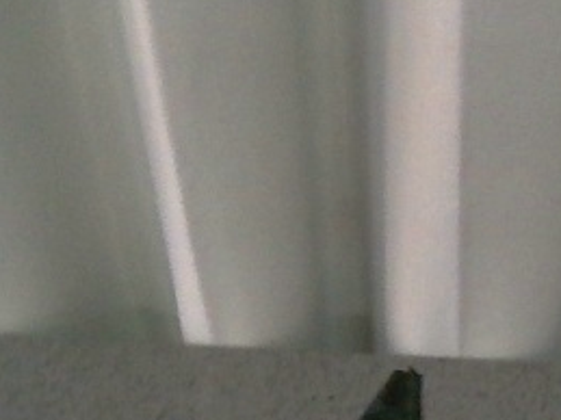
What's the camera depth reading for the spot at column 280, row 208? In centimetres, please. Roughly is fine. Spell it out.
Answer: Fifty-two centimetres.
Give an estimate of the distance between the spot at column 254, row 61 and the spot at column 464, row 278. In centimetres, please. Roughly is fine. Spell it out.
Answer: Seventeen centimetres.
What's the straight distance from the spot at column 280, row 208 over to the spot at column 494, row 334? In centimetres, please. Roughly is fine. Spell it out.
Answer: Fifteen centimetres.
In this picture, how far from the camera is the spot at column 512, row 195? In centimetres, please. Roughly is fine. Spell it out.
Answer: Forty-six centimetres.
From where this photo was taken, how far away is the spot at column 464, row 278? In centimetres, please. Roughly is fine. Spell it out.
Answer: Forty-eight centimetres.
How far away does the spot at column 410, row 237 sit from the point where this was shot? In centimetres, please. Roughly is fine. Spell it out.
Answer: Forty-eight centimetres.
